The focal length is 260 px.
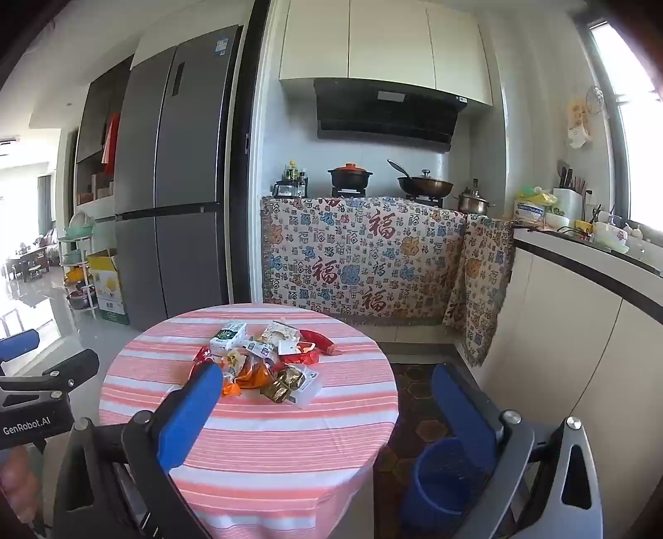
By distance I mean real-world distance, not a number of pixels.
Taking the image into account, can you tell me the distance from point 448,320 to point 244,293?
0.95 metres

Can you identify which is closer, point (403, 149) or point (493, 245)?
point (493, 245)

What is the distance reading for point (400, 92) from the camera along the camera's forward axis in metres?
1.02

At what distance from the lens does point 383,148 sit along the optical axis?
1417 mm

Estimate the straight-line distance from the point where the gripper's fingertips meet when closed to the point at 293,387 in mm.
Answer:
286

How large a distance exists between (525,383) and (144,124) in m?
2.06

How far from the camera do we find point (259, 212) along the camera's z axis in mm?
1055

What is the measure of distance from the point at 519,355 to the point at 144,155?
191.8cm

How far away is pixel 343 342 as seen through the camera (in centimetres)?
60.6

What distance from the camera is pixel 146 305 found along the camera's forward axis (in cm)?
130.7

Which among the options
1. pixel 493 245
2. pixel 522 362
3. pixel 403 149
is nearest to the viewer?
pixel 522 362

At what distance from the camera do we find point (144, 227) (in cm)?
112.0

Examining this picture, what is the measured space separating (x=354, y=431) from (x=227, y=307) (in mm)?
556

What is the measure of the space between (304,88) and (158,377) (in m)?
1.47

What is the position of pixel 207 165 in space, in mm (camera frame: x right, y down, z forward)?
(-540, -547, 967)

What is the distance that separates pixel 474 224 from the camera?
0.94m

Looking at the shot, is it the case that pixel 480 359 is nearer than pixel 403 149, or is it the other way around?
pixel 480 359

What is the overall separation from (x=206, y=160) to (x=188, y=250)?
44.5 centimetres

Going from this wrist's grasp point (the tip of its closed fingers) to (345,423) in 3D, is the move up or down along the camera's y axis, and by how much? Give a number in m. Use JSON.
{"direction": "down", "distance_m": 0.175}

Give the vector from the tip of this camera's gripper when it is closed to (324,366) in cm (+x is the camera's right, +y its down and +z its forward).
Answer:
(-0.9, 12.5, 37.6)

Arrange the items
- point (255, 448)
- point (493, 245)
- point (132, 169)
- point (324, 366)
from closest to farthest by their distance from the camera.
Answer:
1. point (255, 448)
2. point (324, 366)
3. point (493, 245)
4. point (132, 169)

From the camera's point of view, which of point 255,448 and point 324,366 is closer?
point 255,448

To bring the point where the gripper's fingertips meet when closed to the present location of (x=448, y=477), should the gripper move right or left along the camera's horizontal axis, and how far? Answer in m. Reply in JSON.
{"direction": "right", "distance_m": 0.360}

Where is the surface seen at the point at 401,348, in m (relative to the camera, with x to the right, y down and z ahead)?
(0.382, 0.322, 1.274)

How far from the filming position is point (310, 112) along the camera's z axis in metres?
1.36

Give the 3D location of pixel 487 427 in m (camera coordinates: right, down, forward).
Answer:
(0.055, 0.048, 0.066)

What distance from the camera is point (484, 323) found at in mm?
866
